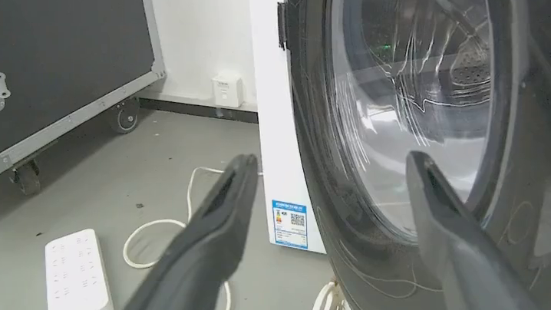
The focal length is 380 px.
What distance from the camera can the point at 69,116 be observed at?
40.79 inches

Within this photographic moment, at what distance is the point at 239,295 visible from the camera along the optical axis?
2.322ft

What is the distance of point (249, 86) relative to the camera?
126.9 cm

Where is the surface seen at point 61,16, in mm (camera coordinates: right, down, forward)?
(-508, -332, 964)

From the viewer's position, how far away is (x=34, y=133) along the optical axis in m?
0.95

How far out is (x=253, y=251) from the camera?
0.80 m

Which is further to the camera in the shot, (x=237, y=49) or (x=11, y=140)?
(x=237, y=49)

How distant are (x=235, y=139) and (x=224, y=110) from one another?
166 mm

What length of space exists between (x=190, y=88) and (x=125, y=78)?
22.2 centimetres

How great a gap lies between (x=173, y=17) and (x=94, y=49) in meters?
0.28

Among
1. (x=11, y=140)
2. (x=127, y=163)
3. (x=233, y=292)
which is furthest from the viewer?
(x=127, y=163)

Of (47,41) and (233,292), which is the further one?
(47,41)

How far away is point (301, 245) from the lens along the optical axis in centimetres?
73.8

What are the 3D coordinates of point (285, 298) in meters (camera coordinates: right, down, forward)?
(0.018, 0.259, 0.689)

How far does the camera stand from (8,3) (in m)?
0.85

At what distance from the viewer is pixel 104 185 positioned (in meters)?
1.07

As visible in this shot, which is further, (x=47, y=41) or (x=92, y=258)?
(x=47, y=41)

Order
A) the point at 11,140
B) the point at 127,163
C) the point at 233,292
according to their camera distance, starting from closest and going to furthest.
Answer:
the point at 233,292
the point at 11,140
the point at 127,163

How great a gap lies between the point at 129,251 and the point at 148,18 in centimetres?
75.9

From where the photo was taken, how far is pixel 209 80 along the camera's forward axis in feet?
4.32

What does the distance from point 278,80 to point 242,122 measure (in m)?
0.78

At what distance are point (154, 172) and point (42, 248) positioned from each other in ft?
1.02

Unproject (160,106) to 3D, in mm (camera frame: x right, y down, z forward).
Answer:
(-413, -179, 1447)
